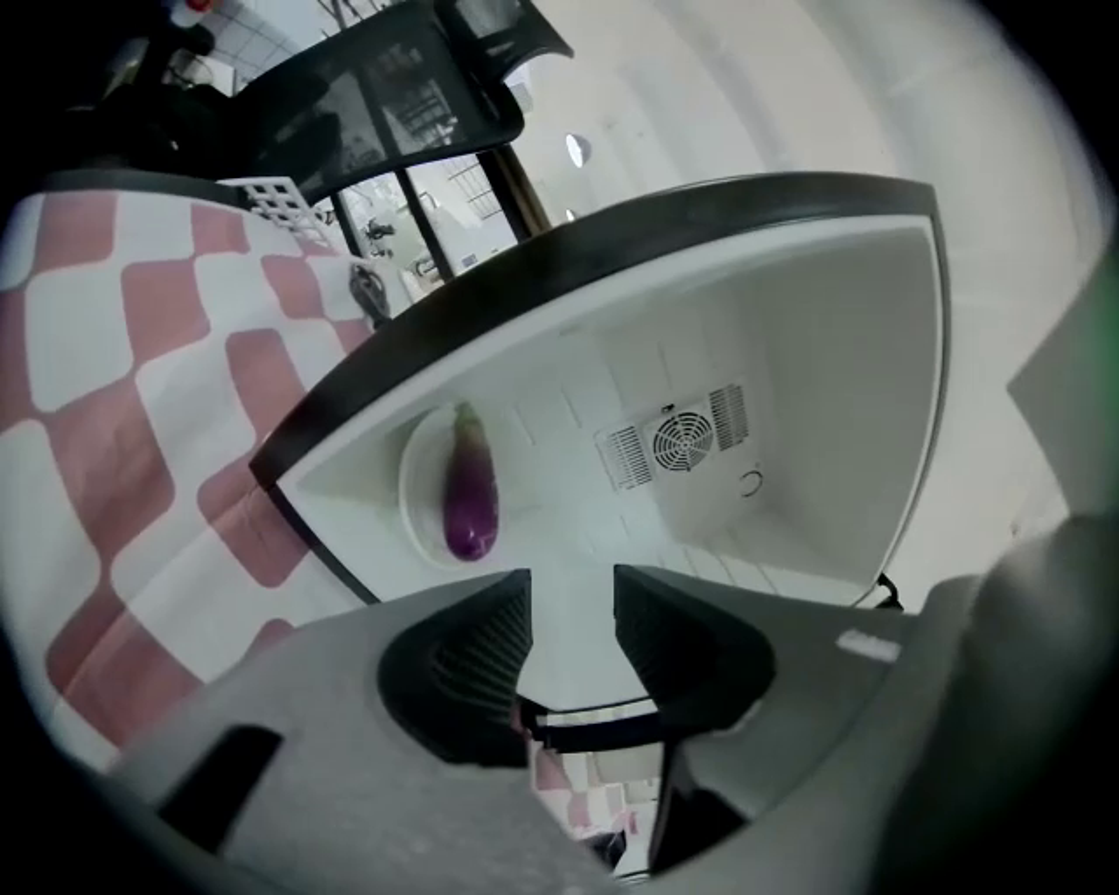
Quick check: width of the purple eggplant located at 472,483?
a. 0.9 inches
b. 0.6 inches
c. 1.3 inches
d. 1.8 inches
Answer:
d
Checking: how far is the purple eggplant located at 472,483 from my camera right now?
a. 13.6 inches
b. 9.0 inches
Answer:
b
